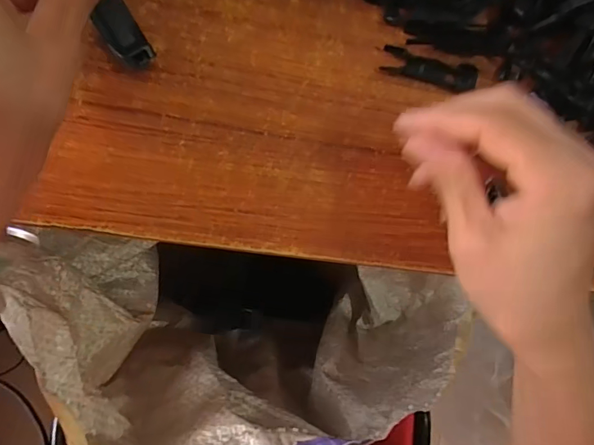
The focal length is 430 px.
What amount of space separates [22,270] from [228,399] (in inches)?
5.72

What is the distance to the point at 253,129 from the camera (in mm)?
232

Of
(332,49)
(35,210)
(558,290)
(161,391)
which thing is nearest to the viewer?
(558,290)

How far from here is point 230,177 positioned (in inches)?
9.12

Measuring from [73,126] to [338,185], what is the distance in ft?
0.46

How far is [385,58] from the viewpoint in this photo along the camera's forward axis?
0.24 m

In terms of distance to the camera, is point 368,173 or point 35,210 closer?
point 35,210

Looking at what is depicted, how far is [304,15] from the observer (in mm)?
237

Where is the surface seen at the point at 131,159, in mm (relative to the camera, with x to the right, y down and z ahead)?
(-85, -32, 223)

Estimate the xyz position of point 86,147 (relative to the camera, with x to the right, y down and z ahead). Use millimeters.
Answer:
(-106, -38, 218)

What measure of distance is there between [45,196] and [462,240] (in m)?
0.20

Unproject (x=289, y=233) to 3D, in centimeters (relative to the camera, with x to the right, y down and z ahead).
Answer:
(-0.4, 0.6, 23.6)

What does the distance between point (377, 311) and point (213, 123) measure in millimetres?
228

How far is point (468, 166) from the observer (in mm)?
186

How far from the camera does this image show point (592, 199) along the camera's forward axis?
155 mm

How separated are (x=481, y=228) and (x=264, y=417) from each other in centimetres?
17.9

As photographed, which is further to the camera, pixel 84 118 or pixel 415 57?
pixel 415 57

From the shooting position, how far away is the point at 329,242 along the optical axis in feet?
0.79

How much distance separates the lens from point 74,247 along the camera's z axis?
311mm

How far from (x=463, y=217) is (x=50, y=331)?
23.7cm

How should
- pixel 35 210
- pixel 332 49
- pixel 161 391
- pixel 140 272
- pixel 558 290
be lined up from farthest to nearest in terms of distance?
pixel 140 272 → pixel 161 391 → pixel 332 49 → pixel 35 210 → pixel 558 290

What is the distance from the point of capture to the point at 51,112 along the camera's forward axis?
0.17 m
